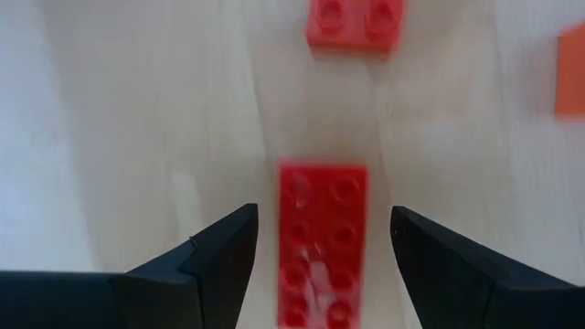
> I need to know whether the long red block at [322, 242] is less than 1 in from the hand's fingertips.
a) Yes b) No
a
